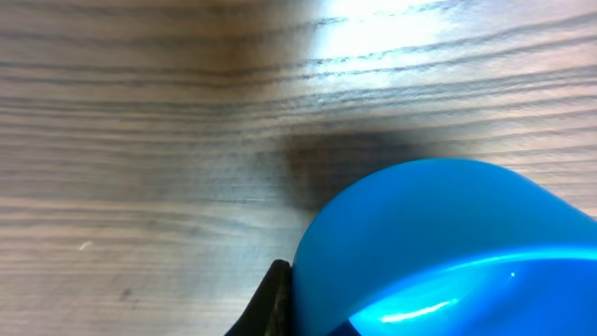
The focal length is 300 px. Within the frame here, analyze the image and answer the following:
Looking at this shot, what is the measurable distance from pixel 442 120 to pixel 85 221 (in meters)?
0.144

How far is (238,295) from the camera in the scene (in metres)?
0.145

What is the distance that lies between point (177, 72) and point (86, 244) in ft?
0.283

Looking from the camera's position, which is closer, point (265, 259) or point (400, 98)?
point (400, 98)

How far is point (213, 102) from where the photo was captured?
0.335 ft

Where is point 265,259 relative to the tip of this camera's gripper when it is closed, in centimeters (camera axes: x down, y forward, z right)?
(0.7, 4.0, -1.4)

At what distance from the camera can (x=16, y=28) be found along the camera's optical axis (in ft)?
0.293

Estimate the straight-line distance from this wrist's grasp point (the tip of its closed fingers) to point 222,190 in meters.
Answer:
0.045

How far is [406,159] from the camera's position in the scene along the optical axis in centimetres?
11.5

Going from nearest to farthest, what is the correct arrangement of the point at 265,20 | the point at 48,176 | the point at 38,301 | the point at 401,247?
the point at 401,247
the point at 265,20
the point at 48,176
the point at 38,301

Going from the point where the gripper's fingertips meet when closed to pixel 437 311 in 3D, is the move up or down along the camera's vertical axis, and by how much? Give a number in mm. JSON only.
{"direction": "down", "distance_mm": 18}

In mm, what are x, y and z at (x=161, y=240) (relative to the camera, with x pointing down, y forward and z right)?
(30, 128, -58)

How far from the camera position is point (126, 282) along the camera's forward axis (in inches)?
5.44

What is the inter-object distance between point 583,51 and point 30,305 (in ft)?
0.815

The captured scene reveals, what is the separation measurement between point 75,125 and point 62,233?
0.166 ft

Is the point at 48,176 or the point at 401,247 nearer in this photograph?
the point at 401,247

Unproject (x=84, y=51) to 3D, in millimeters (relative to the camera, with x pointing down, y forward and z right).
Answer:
(-36, 93, -67)

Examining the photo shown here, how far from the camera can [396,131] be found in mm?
110

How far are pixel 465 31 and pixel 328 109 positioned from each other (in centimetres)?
5.0

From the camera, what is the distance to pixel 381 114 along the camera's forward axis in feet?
0.350

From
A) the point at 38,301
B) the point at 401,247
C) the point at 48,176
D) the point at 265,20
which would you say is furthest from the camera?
the point at 38,301

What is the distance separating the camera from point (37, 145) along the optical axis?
0.348 feet

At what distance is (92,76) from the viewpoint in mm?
96

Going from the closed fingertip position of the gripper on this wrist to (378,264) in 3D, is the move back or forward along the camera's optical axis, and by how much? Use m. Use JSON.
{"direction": "back", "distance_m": 0.035}

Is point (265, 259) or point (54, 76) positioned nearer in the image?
point (54, 76)

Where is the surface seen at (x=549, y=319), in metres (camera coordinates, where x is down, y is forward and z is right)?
(0.046, 0.091, 0.076)

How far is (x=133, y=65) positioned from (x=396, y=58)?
85mm
